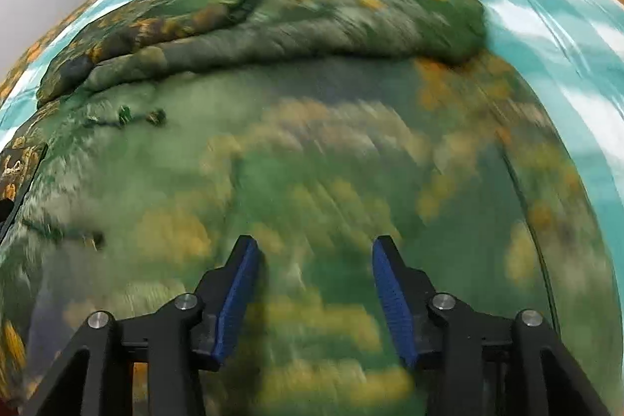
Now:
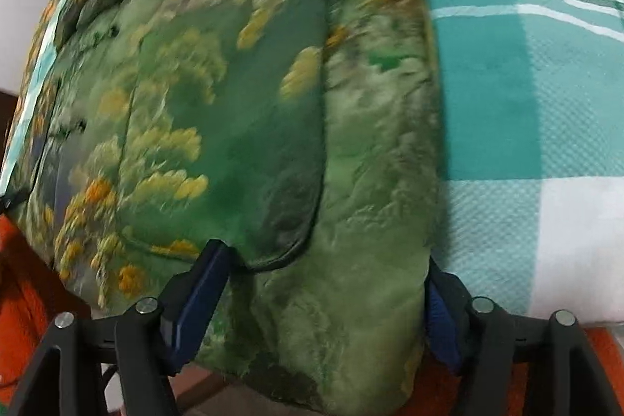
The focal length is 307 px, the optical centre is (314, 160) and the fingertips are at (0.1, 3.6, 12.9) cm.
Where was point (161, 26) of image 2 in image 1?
[282, 154]
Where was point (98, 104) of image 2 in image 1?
[137, 221]
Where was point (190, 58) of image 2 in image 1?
[352, 222]
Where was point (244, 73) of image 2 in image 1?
[434, 250]
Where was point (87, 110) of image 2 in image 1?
[113, 222]
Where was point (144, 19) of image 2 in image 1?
[232, 127]
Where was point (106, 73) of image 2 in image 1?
[155, 179]
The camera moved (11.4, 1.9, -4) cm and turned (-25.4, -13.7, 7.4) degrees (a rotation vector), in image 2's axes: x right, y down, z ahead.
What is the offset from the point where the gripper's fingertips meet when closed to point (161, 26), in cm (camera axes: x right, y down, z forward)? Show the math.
Match in image 1: (282, 154)
Lens distortion: too large to triangulate
Estimated depth: about 17.8 cm
Right of the camera: about -10.5 cm
Down from the camera: about -9.3 cm
From the fingertips = (right, down, depth) - fingertips = (-10.5, -9.3, 17.8) - (0.1, 3.6, 12.9) = (-10.6, -12.9, 4.9) cm
If I closed now, would that point be between the fingertips? no
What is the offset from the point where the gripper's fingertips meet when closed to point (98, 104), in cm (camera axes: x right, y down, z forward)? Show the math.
Match in image 1: (137, 221)
Lens distortion: too large to triangulate
Estimated depth: about 18.7 cm
Right of the camera: about -16.3 cm
Down from the camera: about -4.3 cm
From the fingertips = (right, down, depth) - fingertips = (-16.3, -4.3, 18.7) - (0.1, 3.6, 12.9) = (-16.4, -7.9, 5.8) cm
If I closed now, would that point be between the fingertips? no
